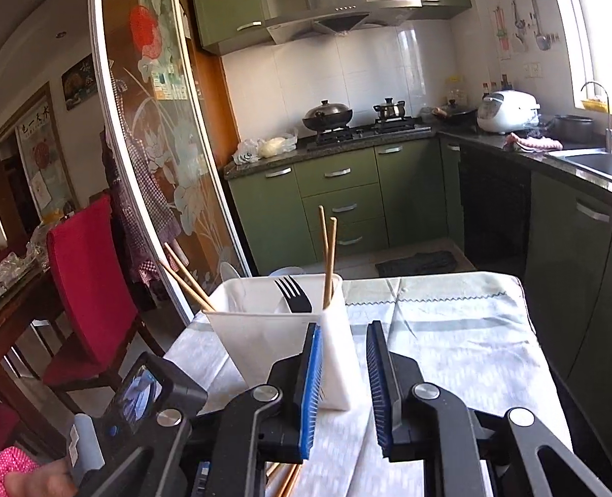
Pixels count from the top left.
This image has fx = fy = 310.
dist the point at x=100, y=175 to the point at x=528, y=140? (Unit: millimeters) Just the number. 3090
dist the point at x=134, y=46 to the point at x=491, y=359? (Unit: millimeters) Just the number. 1458
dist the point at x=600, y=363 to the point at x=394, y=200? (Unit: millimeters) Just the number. 1451
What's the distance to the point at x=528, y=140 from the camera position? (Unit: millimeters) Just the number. 883
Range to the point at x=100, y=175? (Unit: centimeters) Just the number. 236.0
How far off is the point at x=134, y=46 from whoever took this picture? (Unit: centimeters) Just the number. 91.8
